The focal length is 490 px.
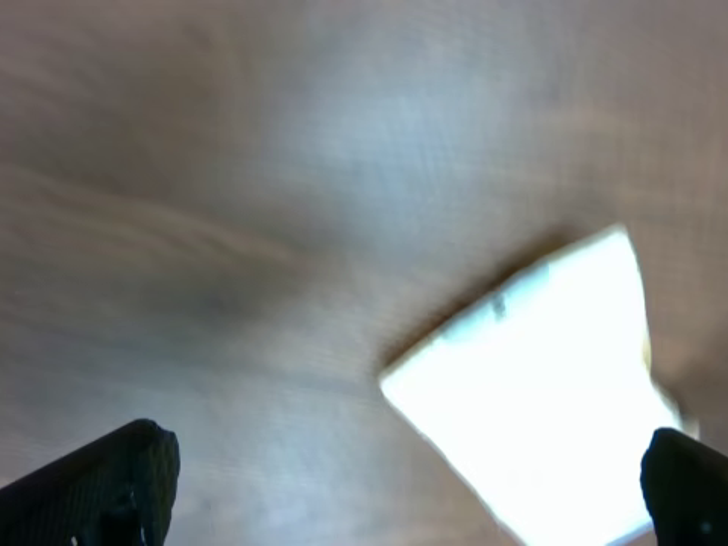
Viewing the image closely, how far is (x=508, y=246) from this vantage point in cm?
28.7

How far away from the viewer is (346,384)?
291mm

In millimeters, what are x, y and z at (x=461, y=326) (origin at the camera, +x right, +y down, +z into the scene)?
(59, 32, 291)

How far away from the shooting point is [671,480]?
8.2cm

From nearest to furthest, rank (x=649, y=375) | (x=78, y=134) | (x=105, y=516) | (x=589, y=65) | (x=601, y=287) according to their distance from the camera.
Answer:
(x=105, y=516), (x=78, y=134), (x=589, y=65), (x=601, y=287), (x=649, y=375)

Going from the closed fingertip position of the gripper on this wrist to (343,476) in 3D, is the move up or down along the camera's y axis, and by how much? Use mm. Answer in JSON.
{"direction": "down", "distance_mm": 92}

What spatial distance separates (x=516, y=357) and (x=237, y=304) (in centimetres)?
16.7

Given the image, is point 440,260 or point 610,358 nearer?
point 440,260

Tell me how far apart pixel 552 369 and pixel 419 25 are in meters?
0.21

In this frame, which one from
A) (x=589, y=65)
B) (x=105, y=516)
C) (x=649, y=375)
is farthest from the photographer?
(x=649, y=375)

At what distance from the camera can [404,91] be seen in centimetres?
25.9

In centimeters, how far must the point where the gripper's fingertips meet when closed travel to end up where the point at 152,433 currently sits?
4.7

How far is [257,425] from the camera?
0.29 meters

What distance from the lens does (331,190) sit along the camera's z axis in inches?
10.42

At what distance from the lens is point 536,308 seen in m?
0.29

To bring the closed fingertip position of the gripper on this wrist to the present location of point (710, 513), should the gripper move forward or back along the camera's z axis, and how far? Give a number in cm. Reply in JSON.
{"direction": "back", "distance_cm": 2.3}

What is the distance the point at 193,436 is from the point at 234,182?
14.3cm

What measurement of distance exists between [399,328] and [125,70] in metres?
0.19

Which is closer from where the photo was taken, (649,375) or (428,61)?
(428,61)

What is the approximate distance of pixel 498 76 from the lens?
0.868 ft

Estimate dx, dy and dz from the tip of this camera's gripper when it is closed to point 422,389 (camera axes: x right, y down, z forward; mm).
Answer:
(29, 37, 204)

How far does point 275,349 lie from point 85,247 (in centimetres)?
10.7

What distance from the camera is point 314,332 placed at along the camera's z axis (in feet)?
0.92

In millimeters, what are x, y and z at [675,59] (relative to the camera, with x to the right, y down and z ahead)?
(186, -127, 277)

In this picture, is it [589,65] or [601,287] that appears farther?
[601,287]

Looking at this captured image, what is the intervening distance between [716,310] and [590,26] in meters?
0.21

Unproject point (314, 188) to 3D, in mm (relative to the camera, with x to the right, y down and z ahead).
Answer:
(-25, -44, 263)
